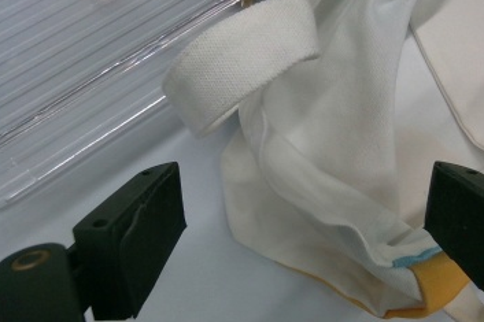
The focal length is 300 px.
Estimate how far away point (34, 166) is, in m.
0.17
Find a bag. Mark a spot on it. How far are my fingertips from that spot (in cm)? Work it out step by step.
Where the fingertips would meet: at (302, 174), depth ≈ 11.2 cm
Bag: at (332, 151), depth ≈ 15.5 cm
Forward = object depth - fingertip depth = 15.5 - 11.2 = 4.3 cm
Right of the fingertips ≈ 2.0 cm
Down from the fingertips ≈ -1.0 cm
Distance = sqrt(forward^2 + right^2 + down^2) = sqrt(4.3^2 + 2.0^2 + (-1.0)^2) = 4.8 cm
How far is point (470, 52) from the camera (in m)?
0.22
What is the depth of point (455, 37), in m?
0.22
